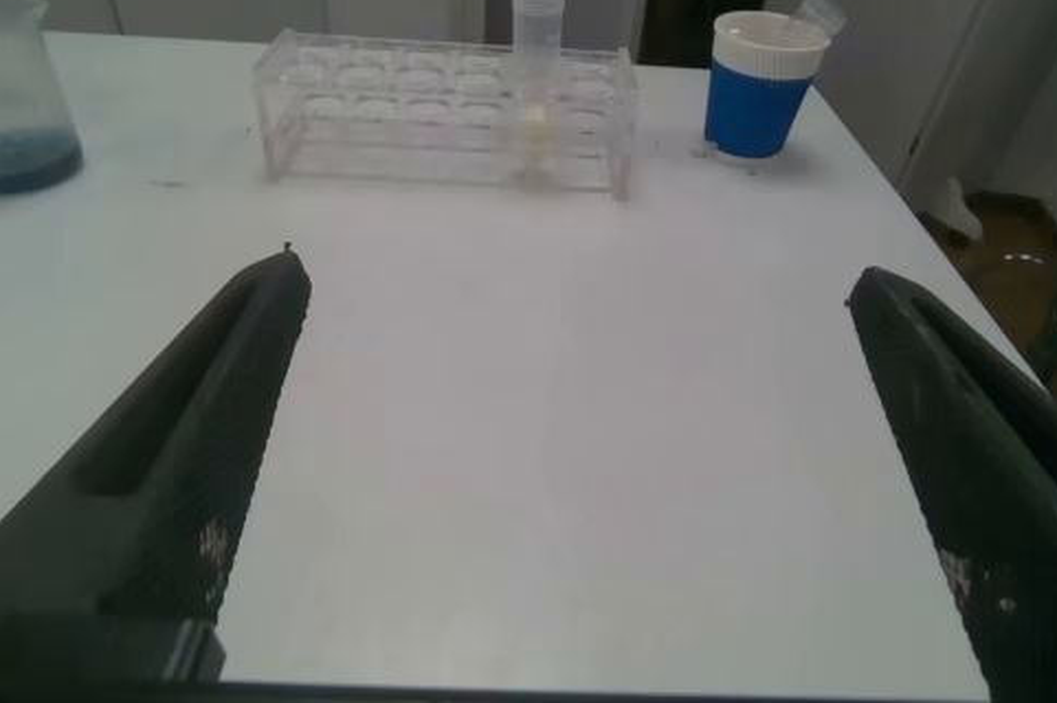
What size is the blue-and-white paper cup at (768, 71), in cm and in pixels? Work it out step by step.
Physical span ≈ 10.0 cm
Edges: (760, 156), (774, 14)
Apparent span = √((774 − 760)² + (156 − 14)²) = 143 px
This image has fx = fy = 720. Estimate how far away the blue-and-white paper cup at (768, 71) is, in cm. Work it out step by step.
Distance from the camera = focal length × physical span / apparent span = 720 × 10.0 / 143 = 50.3 cm
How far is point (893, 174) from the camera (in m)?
1.600
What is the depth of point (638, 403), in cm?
33.7
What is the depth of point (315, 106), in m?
0.474
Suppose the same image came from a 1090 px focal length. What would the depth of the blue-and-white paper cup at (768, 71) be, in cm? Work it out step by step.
Distance from the camera = focal length × physical span / apparent span = 1090 × 10.0 / 143 = 76.2 cm
